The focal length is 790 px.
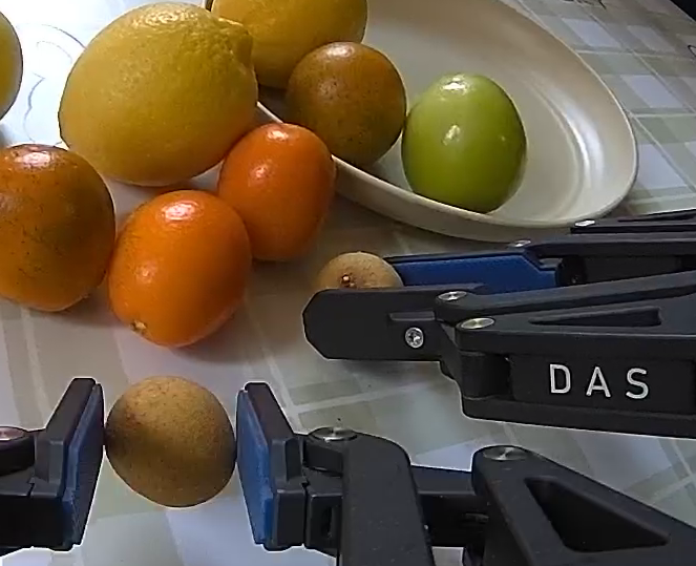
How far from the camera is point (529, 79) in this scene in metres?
0.373

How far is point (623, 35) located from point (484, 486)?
46.4 centimetres

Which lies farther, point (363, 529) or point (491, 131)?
point (491, 131)

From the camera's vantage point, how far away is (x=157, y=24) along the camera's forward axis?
0.706ft

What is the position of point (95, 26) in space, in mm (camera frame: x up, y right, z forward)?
(107, -103, 302)

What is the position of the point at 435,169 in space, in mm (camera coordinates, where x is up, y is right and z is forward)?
(37, 30, 260)

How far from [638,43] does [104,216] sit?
420 millimetres

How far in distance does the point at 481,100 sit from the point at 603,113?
114mm

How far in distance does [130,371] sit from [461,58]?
9.77 inches

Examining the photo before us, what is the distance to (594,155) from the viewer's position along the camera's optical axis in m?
0.333

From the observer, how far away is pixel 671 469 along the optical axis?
243 millimetres

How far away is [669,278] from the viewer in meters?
0.163

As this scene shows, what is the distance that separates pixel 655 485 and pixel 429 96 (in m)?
0.150

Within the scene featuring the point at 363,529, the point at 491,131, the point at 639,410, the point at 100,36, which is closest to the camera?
the point at 363,529

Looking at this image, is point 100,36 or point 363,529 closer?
point 363,529

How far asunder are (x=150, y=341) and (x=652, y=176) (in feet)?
0.898

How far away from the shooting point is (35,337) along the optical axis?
196mm

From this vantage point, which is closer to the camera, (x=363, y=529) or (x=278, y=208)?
(x=363, y=529)

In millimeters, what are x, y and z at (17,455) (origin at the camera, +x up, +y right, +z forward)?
(-25, -45, 101)

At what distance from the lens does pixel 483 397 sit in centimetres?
15.7

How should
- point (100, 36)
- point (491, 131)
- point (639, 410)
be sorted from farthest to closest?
1. point (491, 131)
2. point (100, 36)
3. point (639, 410)

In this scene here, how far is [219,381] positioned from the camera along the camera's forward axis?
20.8 centimetres

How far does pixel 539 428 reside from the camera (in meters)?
0.237
